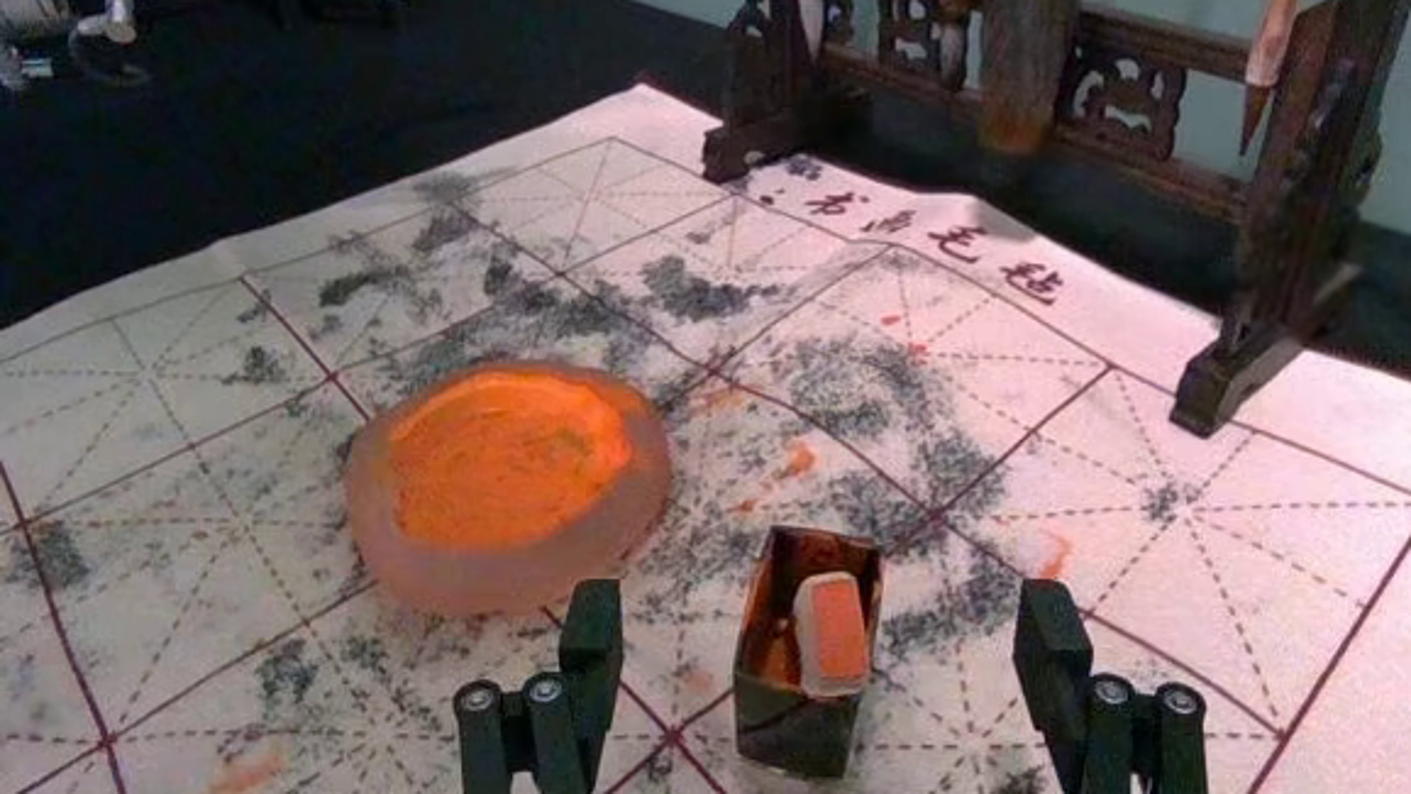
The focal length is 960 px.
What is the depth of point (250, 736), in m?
0.229
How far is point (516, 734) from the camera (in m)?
0.137
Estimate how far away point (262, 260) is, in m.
0.421
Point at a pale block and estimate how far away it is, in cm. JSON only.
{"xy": [831, 636], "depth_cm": 18.2}
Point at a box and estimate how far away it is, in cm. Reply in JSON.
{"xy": [794, 726], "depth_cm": 19.9}
